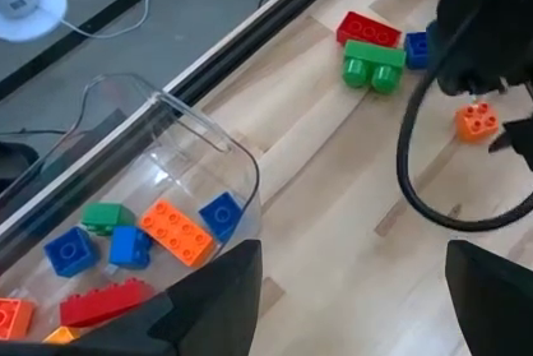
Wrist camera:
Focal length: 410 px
Which answer, left or right, is the mistaken side of the gripper where the chunky green plastic brick located at (106, 216) sits in the camera view?
1. right
2. left
Answer: 1
If the chunky green plastic brick located at (106, 216) slid sideways at a constant speed, which way, left or right, would get it out of the photo sooner?
1. right
2. left
Answer: 2
Looking from the camera, should the label 'the orange brick located at (171, 229) is on the left of the blue brick located at (69, 250)' be rejected?
1. no
2. yes
Answer: 2
Turned a quarter turn counterclockwise, would the blue brick located at (69, 250) sit above the orange brick located at (171, 229) in the picture?
1. yes
2. no
Answer: 2
